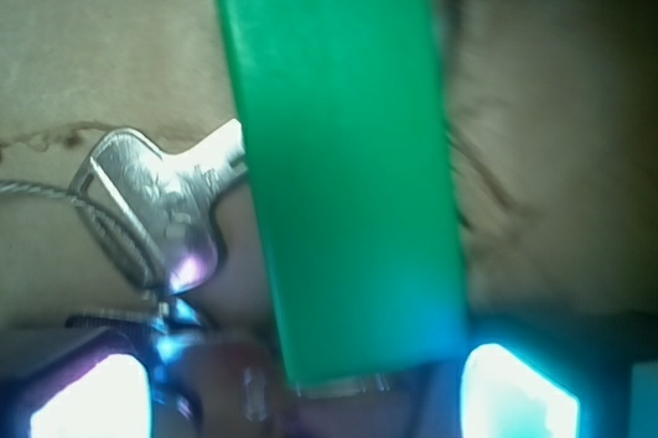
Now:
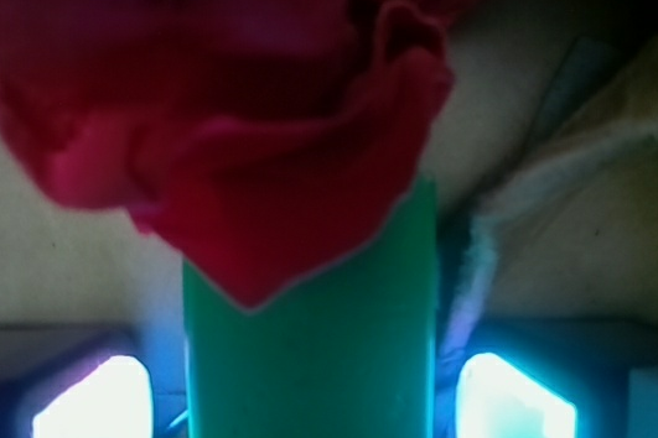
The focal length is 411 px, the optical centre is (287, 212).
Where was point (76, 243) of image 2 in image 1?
out of view
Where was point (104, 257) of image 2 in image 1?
out of view
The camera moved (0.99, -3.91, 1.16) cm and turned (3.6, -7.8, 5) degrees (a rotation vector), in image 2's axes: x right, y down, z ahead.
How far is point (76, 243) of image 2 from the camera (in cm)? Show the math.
Match in image 1: out of view, so can't triangulate
Depth by eye ≈ 5.9 cm
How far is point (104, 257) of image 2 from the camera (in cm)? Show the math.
Match in image 1: out of view, so can't triangulate
Depth by eye ≈ 5.9 cm
